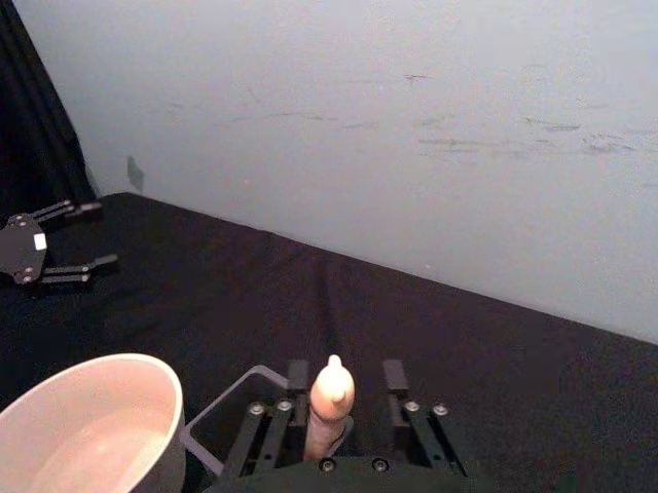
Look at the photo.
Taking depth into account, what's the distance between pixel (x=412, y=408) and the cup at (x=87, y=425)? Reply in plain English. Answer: Measured in 3D, the distance from pixel (x=412, y=408) to the cup at (x=87, y=425) is 28.6 cm.
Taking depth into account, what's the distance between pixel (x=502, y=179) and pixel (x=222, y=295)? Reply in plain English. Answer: Measured in 3D, the distance from pixel (x=502, y=179) to pixel (x=222, y=295) is 33.0 cm.
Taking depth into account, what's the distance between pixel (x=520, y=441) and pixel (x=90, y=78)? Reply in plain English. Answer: Measured in 3D, the distance from pixel (x=520, y=441) to pixel (x=90, y=78) is 85.7 cm.
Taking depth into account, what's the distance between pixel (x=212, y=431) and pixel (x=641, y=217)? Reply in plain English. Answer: Measured in 3D, the distance from pixel (x=212, y=431) to pixel (x=641, y=217) is 34.5 cm.
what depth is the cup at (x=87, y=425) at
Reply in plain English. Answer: Measured from the camera, the cup at (x=87, y=425) is 30.9 cm away.
